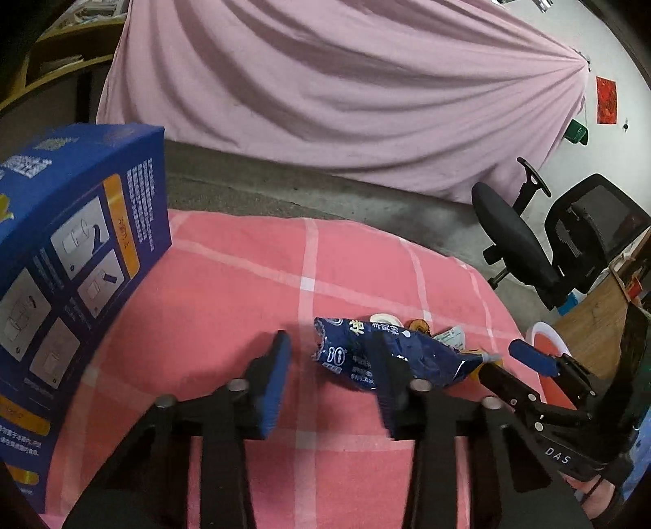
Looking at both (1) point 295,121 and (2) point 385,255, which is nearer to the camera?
(2) point 385,255

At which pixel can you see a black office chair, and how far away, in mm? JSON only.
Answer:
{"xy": [518, 237], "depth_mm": 537}

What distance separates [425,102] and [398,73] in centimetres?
15.1

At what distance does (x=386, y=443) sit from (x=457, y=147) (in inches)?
40.34

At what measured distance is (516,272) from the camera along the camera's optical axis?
2.189 ft

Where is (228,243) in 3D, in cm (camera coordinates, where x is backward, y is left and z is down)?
(-16.2, 6.8, -2.2)

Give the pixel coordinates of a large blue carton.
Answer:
(69,252)

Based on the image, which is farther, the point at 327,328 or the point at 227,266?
the point at 227,266

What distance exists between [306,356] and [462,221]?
1268mm

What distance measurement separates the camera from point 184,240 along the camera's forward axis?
14.7 centimetres

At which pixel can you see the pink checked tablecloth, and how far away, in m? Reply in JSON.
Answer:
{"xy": [228, 285], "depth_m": 0.140}

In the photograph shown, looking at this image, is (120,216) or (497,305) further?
(497,305)

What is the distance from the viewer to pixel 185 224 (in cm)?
15.7

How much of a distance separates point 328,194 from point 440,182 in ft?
1.593

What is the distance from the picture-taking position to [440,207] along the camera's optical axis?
1.071 metres

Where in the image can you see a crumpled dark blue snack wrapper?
[411,358]

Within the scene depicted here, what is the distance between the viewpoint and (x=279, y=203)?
1.041m

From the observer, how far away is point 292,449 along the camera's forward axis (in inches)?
3.66

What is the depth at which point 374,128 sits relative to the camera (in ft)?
2.449

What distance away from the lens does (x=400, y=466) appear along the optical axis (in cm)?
10.2

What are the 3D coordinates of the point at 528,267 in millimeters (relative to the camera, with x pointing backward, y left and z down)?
(-532, -565, -21)
